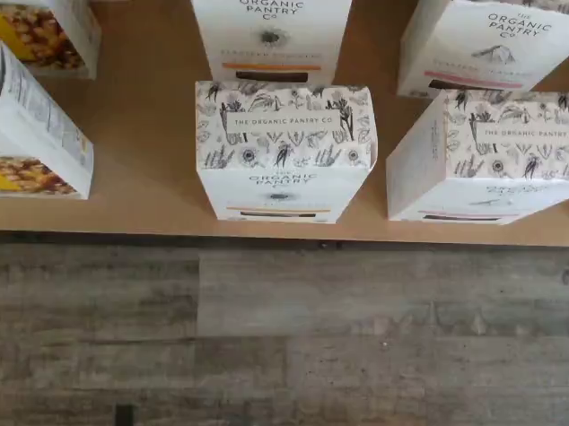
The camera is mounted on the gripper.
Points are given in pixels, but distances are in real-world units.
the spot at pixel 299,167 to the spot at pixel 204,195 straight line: 19.9 cm
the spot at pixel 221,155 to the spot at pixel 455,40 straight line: 23.1 cm
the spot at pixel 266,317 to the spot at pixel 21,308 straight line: 26.2 cm
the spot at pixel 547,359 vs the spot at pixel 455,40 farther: the spot at pixel 547,359
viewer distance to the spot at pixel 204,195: 54.6 cm
